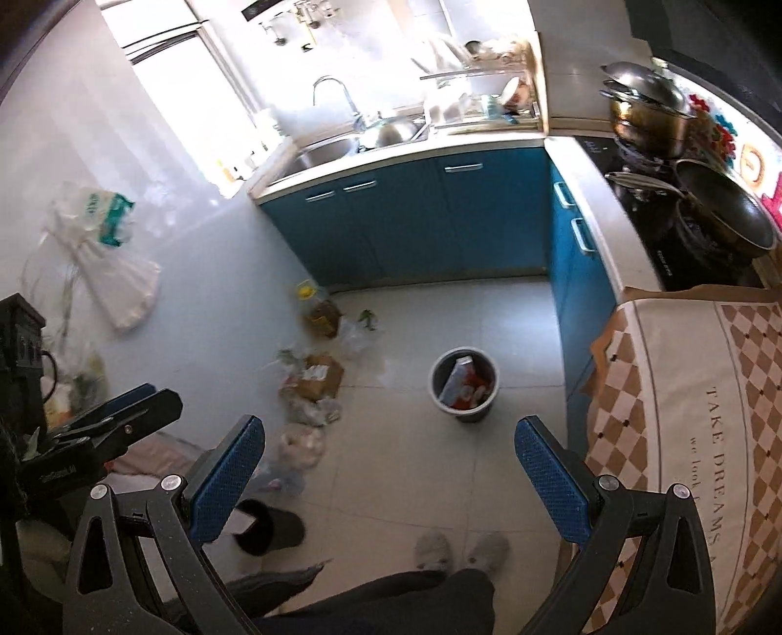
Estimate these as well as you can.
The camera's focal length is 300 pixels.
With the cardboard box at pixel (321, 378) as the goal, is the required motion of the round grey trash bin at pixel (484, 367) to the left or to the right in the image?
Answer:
left
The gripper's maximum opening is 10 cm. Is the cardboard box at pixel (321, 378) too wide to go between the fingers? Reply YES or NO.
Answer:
YES
